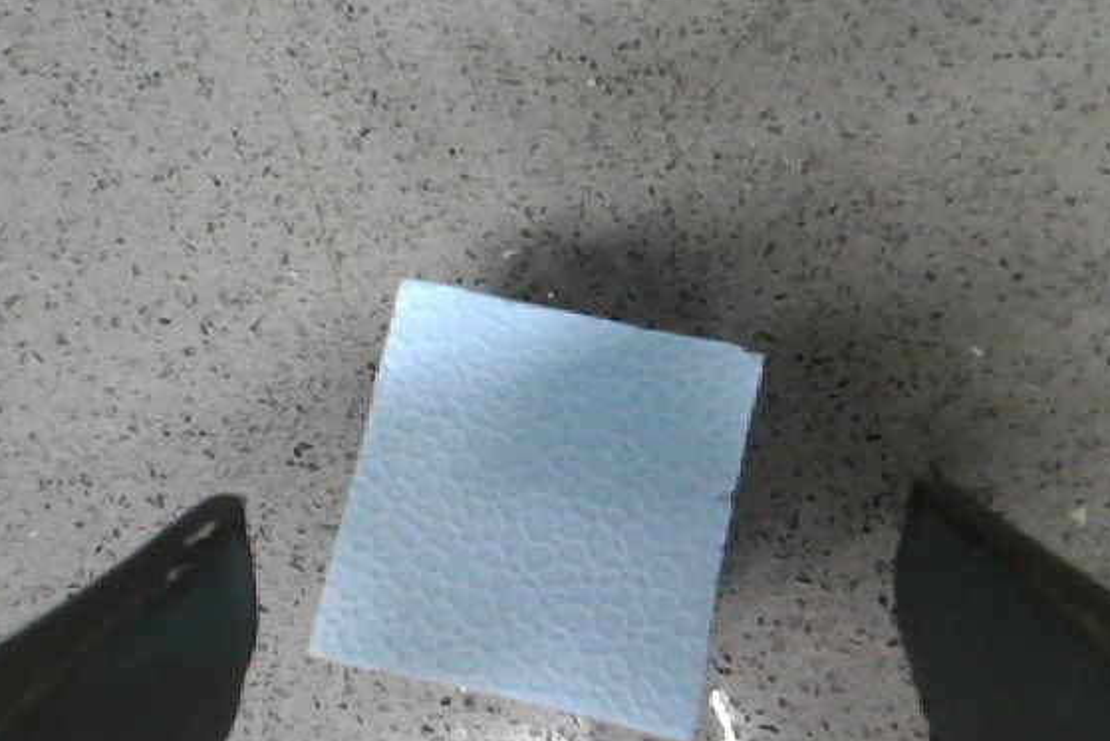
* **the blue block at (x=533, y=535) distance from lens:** 150 millimeters.
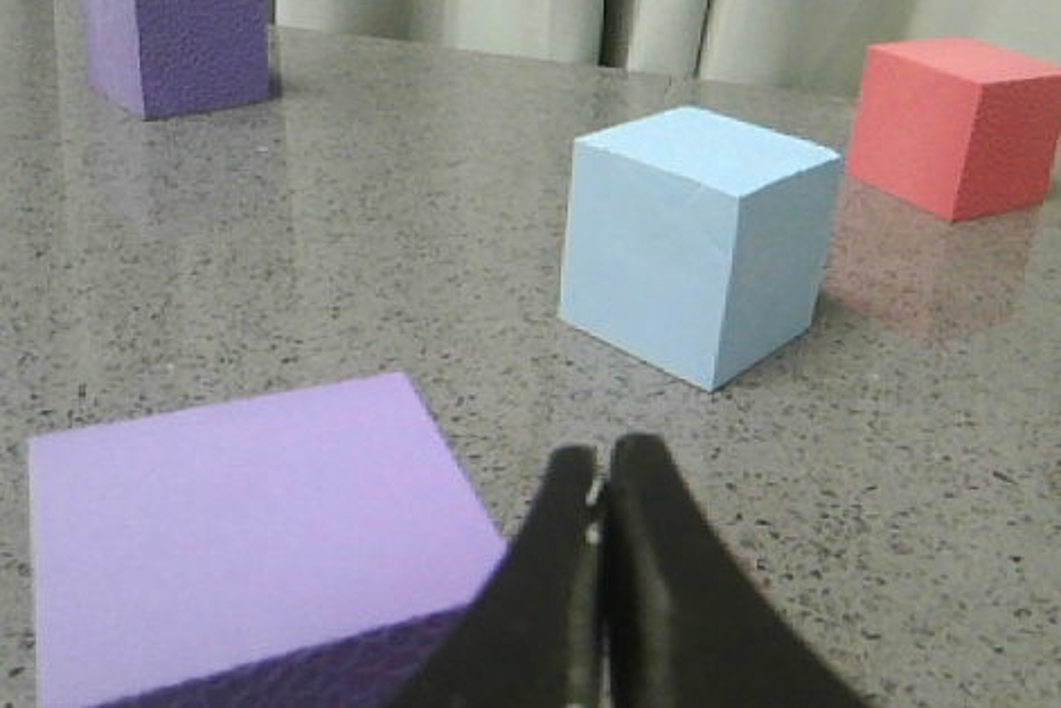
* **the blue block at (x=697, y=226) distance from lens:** 311 millimeters.
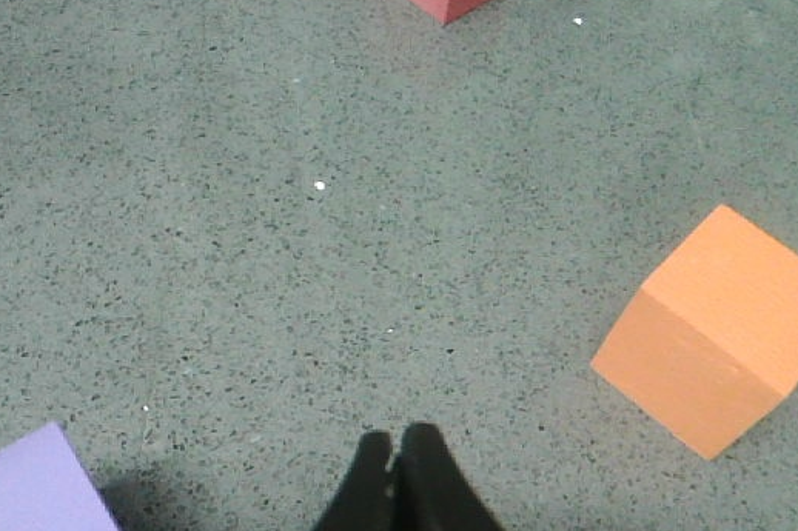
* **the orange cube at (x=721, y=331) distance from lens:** 267 millimeters.
